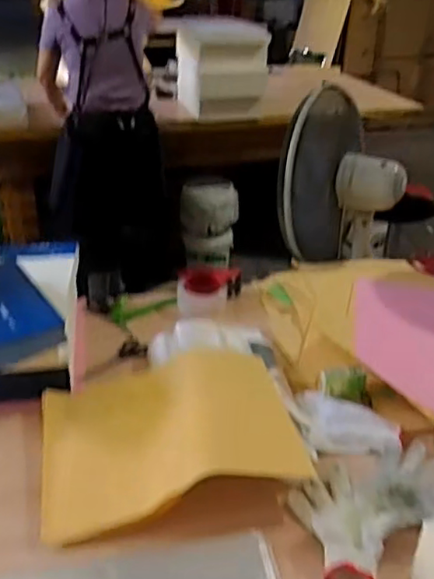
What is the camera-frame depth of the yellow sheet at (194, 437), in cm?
94.2
